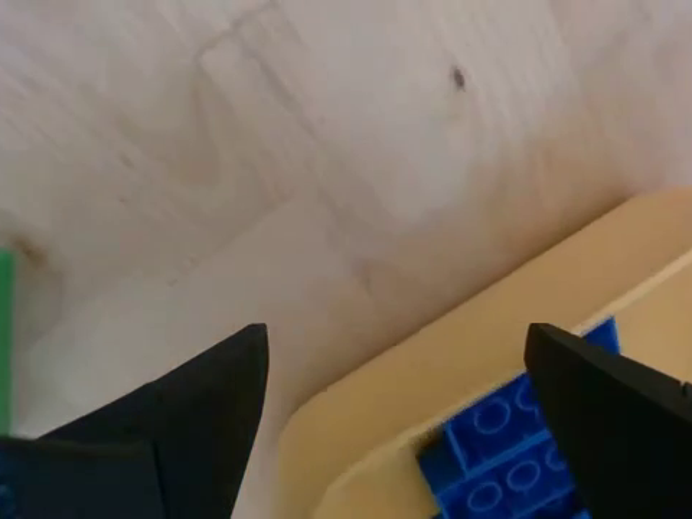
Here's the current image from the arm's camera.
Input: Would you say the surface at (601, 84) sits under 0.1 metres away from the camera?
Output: No
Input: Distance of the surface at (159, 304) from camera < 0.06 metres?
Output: No
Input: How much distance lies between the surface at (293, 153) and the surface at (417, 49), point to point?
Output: Approx. 0.047 metres
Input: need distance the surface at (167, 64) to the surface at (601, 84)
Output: Approx. 0.135 metres
